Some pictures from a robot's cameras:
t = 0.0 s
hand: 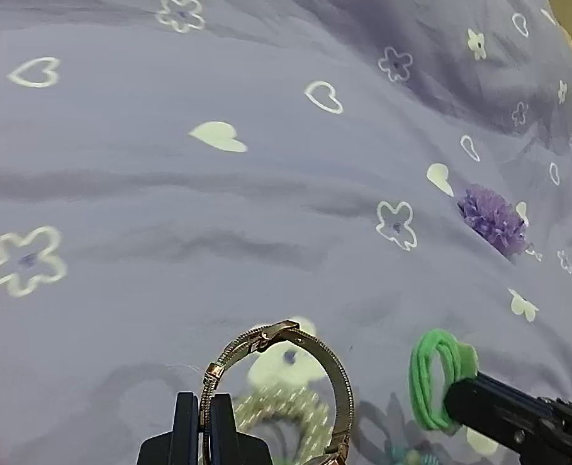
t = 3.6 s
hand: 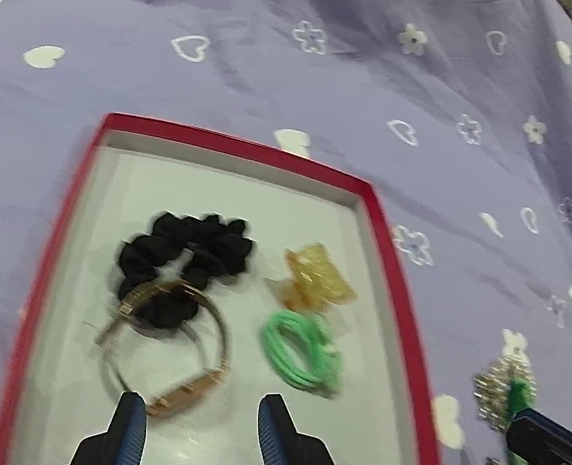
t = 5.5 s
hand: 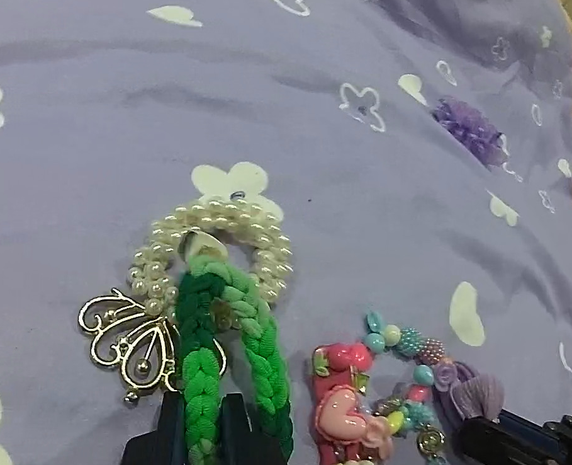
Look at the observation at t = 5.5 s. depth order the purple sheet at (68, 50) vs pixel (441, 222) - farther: pixel (441, 222)
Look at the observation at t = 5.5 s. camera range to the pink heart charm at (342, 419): 0.124 metres
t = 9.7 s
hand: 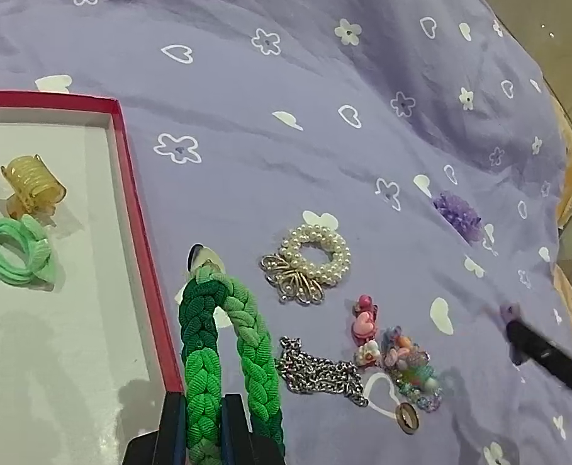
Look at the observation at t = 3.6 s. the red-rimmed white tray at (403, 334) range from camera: 0.235 metres
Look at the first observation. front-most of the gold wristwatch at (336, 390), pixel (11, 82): the gold wristwatch at (336, 390)
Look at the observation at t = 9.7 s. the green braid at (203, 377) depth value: 0.110 metres
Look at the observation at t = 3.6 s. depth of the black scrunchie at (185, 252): 0.206 metres
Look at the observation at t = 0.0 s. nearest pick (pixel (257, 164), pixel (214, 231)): pixel (214, 231)
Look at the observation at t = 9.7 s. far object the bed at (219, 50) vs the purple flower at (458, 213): the purple flower
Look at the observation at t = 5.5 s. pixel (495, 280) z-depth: 0.243 metres
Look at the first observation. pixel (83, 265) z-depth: 0.174 metres
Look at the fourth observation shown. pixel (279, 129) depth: 0.404 metres
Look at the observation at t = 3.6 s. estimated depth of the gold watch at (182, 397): 0.147 metres
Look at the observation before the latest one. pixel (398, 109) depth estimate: 0.295 metres
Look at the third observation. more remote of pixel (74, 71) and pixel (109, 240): pixel (74, 71)
